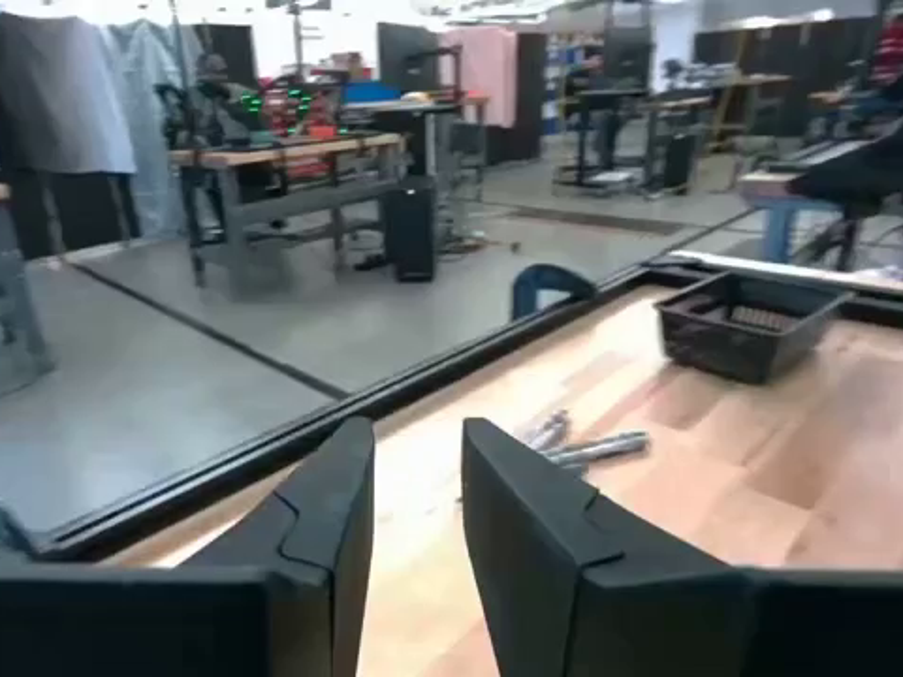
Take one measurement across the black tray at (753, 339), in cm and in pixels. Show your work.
Actual size ≈ 14.0 cm
Opposite edges: (661, 315), (819, 341)
Size in the image = √((819 - 661)² + (341 - 315)²) = 160 px
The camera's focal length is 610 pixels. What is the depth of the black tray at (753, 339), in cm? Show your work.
Distance = focal length · actual size / size in the image = 610 · 14.0 / 160 = 53.4 cm
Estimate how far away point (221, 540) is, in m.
0.063
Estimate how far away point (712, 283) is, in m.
0.614
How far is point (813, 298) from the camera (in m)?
0.573
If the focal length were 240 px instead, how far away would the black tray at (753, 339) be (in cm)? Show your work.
Distance = focal length · actual size / size in the image = 240 · 14.0 / 160 = 21.0 cm
